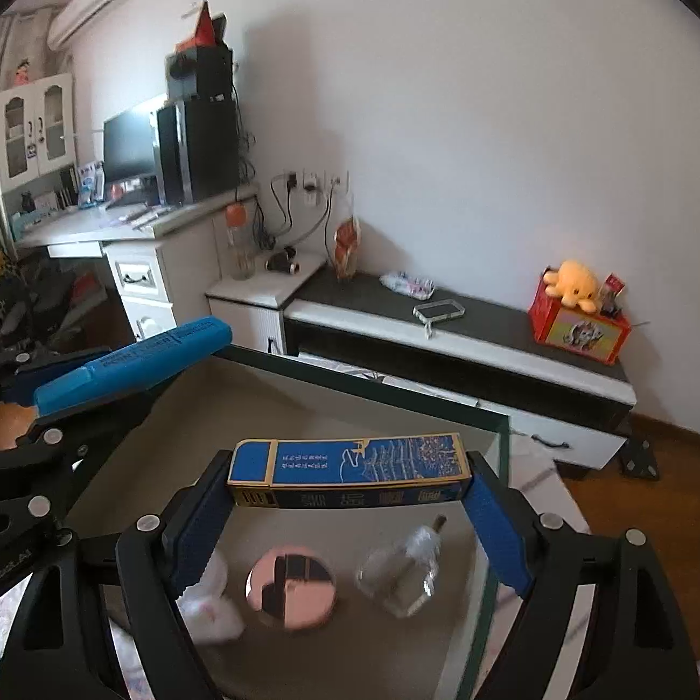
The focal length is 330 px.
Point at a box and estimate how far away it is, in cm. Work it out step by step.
Pixel: (369, 472)
Endpoints: (347, 439), (349, 507)
Span in the image = sqrt((349 - 347)^2 + (507 - 439)^2) = 68 px
Real span ≈ 2.2 cm
Depth = focal length * real span / span in the image = 330 * 2.2 / 68 = 10.7 cm
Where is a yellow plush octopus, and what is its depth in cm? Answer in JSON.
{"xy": [573, 282], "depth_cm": 78.9}
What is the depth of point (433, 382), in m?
0.938
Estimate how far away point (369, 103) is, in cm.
81.4
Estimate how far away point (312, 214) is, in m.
1.124
